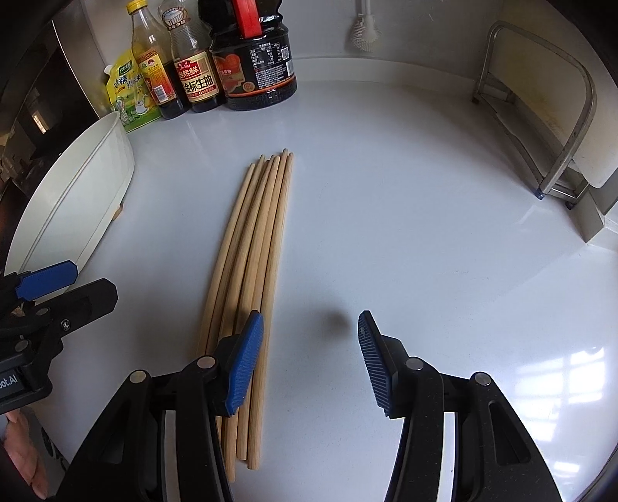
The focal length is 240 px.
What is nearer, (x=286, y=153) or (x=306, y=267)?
(x=306, y=267)

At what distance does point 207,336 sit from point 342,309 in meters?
0.083

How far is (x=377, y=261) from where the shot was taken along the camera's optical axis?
5.75 inches

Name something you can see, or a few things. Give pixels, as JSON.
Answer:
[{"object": "metal rack", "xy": [548, 115]}, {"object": "dish brush", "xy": [363, 27]}]

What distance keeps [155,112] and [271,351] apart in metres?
0.449

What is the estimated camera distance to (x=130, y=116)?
11.37 inches

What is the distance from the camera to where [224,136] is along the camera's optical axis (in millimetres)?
231

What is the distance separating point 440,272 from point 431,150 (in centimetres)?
13.1

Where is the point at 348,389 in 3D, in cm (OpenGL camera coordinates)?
(2.1, -6.8, -11.5)

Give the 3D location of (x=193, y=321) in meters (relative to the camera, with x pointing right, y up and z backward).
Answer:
(-0.077, -0.038, -0.139)

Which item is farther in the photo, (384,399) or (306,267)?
(306,267)

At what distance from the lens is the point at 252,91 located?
227 mm

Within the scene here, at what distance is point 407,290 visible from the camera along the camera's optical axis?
136 millimetres

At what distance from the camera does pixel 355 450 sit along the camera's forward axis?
98 mm

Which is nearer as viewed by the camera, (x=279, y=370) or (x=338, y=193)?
(x=279, y=370)

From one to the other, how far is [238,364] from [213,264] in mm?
95

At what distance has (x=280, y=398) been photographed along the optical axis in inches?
4.54

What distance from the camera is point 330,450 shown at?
9.9cm
